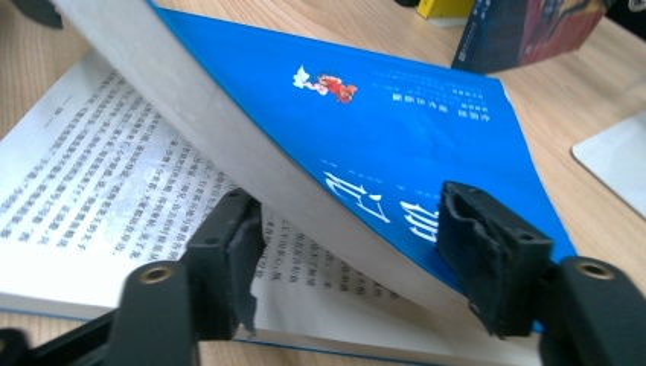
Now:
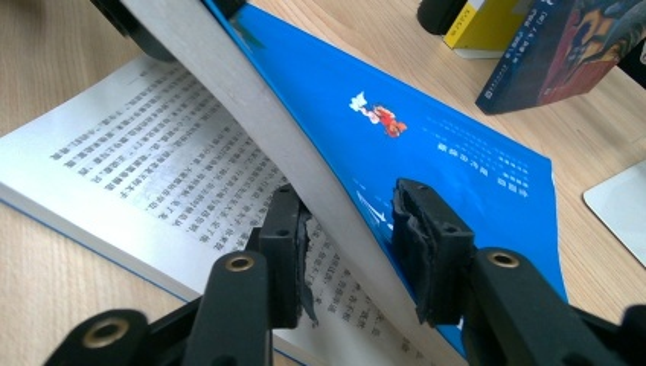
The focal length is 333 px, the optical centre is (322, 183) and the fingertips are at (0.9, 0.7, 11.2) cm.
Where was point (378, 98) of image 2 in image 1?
[320, 67]
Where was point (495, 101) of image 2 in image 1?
[470, 62]
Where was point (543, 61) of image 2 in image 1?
[515, 15]
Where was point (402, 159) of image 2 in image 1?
[361, 121]
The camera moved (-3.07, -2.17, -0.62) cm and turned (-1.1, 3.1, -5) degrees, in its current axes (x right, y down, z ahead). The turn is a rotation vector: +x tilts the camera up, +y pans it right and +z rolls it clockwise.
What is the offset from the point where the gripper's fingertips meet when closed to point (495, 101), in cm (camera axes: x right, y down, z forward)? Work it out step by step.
Match in image 1: (470, 62)
Lens distortion: small
Corrected for the turn = (470, 62) rotated by (1.1, -3.1, 5) degrees = (460, 70)
Parallax in x = 460 - 495 = -35 px
Pixels from centre = 460 - 322 = 138 px
Depth = (focal length * move right - pixels from centre * move ahead) / parallax = (333 * (-3.07) - 138 * (-0.62)) / (-35) = (-1022.31 - (-85.56)) / (-35) = -936.75 / (-35) = 26.8 cm
Right of the camera ≈ 14.2 cm
Down from the camera ≈ -6.6 cm
Offset = (right, down, depth) - fingertips = (14.2, -6.6, 26.8) - (0.9, 0.7, 11.2) = (13.3, -7.3, 15.6) cm
Would closing now pinch that exact spot? no
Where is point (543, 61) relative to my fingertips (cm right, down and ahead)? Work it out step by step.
Match in image 1: (515, 15)
Lens distortion: small
Corrected for the turn = (515, 15) rotated by (1.1, -3.1, 5) degrees = (507, 29)
Parallax in x = 507 - 543 = -36 px
Pixels from centre = 507 - 322 = 185 px
Depth = (focal length * move right - pixels from centre * move ahead) / parallax = (333 * (-3.07) - 185 * (-0.62)) / (-36) = (-1022.31 - (-114.7)) / (-36) = -907.61 / (-36) = 25.2 cm
Right of the camera ≈ 17.0 cm
Down from the camera ≈ -9.3 cm
Offset = (right, down, depth) - fingertips = (17.0, -9.3, 25.2) - (0.9, 0.7, 11.2) = (16.1, -10.0, 14.0) cm
Would closing now pinch that exact spot? no
